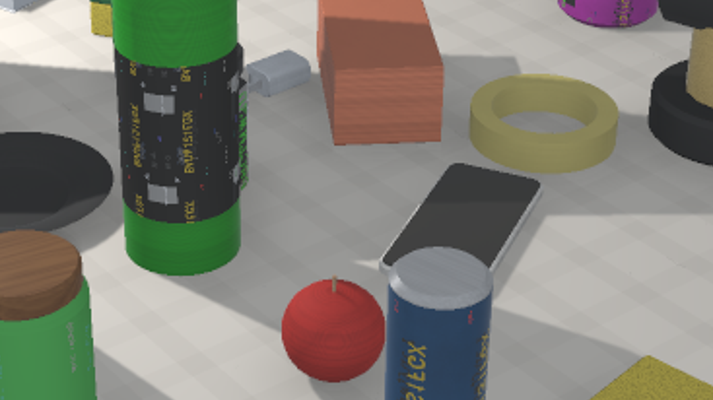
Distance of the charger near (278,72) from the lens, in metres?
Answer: Around 1.33 m.
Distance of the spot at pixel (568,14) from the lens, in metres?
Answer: Around 1.45 m.
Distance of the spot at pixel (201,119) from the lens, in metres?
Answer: Around 1.07 m.
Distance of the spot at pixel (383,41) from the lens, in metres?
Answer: Around 1.28 m.
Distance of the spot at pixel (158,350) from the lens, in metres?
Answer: Around 1.06 m.
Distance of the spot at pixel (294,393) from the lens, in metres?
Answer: Around 1.03 m.
